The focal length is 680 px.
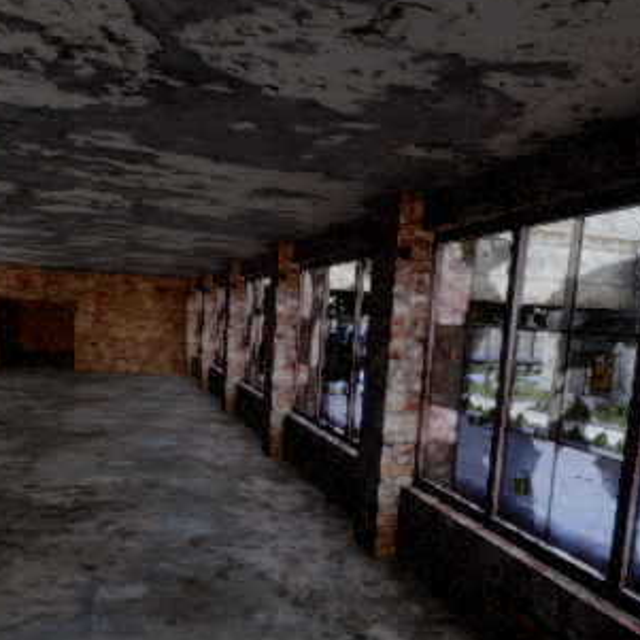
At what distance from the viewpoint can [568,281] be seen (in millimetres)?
21346

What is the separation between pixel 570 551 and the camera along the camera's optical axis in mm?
6588

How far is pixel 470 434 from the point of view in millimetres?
21243

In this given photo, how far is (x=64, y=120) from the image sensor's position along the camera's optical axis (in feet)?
14.1

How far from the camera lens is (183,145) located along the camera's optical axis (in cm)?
475

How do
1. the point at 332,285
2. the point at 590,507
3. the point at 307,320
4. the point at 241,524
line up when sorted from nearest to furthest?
the point at 241,524
the point at 307,320
the point at 590,507
the point at 332,285

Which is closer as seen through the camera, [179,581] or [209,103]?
[209,103]

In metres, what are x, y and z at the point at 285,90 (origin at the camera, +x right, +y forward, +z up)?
(-0.17, 3.52, 1.07)

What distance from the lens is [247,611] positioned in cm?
465

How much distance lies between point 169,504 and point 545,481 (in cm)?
1044

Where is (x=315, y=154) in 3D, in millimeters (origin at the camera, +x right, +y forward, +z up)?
(-31, 4775, 1058)

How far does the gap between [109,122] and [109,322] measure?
19683 mm

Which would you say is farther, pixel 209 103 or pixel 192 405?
pixel 192 405

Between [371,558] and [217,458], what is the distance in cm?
442

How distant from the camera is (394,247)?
5968 mm

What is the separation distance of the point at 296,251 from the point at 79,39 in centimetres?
706

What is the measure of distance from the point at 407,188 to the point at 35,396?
1240 cm

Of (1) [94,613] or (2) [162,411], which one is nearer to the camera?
(1) [94,613]

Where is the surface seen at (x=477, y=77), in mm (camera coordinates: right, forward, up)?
(688, 3202, 1026)

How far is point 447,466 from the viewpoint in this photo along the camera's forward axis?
6.07m

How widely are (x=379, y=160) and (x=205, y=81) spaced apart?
1.68 m

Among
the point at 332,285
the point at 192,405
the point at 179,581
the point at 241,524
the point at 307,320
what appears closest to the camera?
the point at 179,581

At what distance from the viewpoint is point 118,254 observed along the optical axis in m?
14.4
